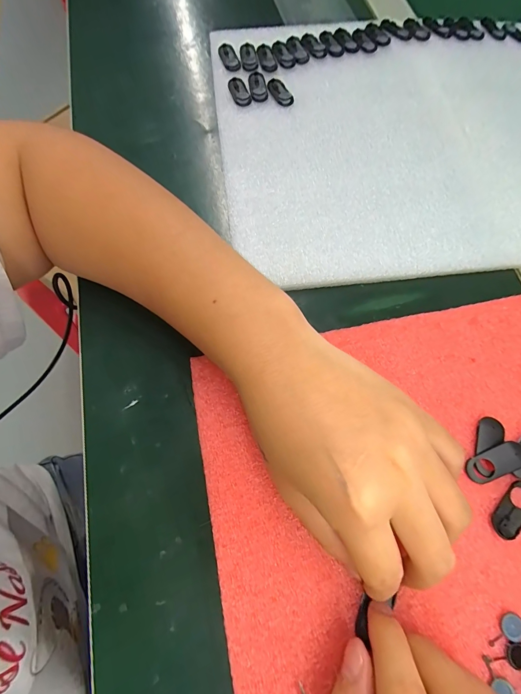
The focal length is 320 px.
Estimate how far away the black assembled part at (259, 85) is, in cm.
26.9
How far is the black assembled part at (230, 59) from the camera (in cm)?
27.9
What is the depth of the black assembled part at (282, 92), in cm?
26.6
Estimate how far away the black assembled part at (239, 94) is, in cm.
26.5
